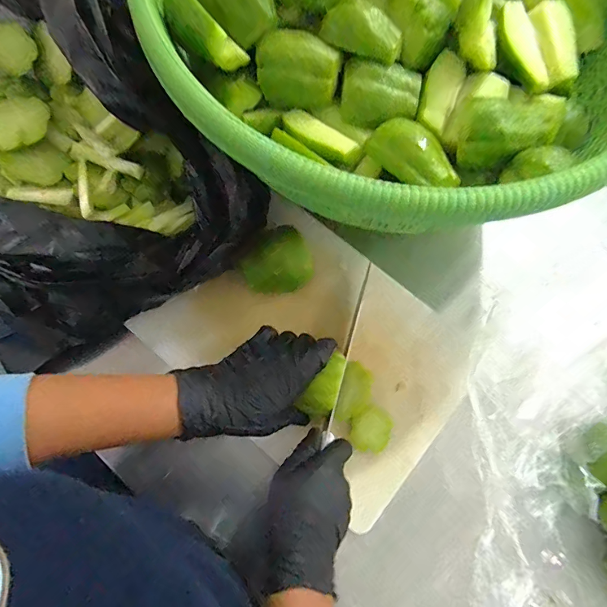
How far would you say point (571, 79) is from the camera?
35.4 centimetres

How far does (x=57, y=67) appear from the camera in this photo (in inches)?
16.59

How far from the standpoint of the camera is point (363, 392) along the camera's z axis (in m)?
0.440

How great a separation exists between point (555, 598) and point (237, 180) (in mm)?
501

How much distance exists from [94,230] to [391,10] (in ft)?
1.093

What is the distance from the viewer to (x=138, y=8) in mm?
316

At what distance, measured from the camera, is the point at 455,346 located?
46.2 cm

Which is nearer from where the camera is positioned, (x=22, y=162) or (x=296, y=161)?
(x=296, y=161)

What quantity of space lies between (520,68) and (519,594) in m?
0.462

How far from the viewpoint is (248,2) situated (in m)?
0.318

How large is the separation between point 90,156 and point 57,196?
52 millimetres

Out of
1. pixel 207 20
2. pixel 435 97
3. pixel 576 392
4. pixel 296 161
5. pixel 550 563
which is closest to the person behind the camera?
pixel 296 161

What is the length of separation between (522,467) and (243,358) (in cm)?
28.9

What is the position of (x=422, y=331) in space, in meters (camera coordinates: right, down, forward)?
(0.141, 0.033, 0.476)

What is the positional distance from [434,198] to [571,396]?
302 millimetres

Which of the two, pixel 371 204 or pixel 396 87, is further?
pixel 396 87

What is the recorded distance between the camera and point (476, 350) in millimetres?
453

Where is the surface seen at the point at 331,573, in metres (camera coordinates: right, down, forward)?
(0.024, 0.229, 0.342)

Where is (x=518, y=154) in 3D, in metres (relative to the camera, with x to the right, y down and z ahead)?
(0.176, -0.122, 0.330)

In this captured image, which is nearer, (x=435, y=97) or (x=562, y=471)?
(x=435, y=97)

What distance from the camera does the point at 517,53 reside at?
34.8cm

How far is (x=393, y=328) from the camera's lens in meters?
0.481

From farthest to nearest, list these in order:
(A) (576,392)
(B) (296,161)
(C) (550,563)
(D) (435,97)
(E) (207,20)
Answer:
(A) (576,392), (C) (550,563), (D) (435,97), (E) (207,20), (B) (296,161)
